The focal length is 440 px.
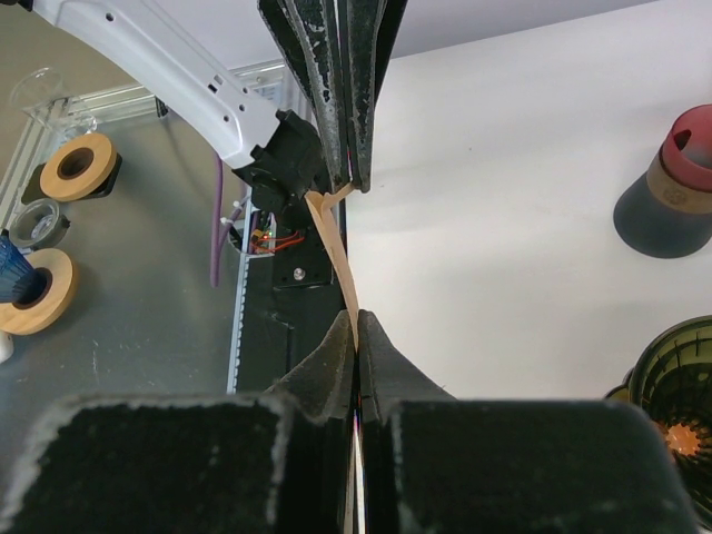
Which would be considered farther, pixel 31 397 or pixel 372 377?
pixel 31 397

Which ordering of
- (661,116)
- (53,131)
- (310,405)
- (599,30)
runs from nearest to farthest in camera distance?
(310,405) → (661,116) → (599,30) → (53,131)

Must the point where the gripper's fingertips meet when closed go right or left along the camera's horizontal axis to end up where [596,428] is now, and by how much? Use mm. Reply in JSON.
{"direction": "right", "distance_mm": 19}

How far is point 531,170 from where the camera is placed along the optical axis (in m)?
0.513

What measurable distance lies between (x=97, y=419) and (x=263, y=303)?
19.23 inches

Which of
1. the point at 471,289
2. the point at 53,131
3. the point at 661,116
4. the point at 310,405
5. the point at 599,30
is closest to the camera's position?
the point at 310,405

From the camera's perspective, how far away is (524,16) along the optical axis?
0.638 meters

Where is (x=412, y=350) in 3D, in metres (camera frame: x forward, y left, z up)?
(0.451, -0.053, -0.084)

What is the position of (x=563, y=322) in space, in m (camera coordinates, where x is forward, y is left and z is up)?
(0.429, -0.201, -0.052)

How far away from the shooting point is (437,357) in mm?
442

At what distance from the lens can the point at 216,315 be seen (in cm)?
52.0

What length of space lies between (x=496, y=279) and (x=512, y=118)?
0.743 ft

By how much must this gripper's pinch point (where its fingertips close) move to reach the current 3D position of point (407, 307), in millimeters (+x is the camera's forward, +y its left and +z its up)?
(323, -52, -24)

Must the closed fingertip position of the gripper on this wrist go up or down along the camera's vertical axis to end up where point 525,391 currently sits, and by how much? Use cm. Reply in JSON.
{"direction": "down", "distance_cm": 9.8}

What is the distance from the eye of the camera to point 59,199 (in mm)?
625

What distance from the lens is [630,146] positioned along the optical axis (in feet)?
1.632

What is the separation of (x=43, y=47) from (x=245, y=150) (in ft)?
2.565

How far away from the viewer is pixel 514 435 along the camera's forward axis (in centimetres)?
3.2

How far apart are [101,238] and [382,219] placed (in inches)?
15.96

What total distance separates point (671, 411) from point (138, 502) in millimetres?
322

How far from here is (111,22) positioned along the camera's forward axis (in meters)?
0.329

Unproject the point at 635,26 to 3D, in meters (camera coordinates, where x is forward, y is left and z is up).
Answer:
(0.572, -0.365, 0.323)

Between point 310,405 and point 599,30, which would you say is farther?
point 599,30

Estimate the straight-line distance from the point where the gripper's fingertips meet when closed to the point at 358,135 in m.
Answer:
0.061

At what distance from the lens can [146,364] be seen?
512 mm

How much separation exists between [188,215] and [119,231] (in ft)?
0.357

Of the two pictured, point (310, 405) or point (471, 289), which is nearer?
point (310, 405)
